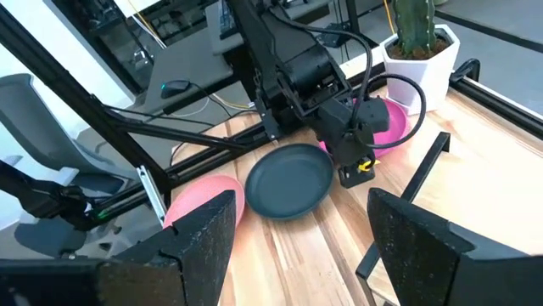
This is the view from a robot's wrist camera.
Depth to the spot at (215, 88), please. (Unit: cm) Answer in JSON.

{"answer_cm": 99.2}

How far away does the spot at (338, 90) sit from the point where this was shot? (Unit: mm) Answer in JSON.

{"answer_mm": 376}

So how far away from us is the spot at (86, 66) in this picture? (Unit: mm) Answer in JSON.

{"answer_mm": 3247}

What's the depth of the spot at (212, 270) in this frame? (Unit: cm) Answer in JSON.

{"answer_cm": 7.8}

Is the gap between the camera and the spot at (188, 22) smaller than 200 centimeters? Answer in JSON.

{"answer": false}

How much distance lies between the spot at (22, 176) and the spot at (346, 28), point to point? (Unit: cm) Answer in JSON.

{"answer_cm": 287.7}

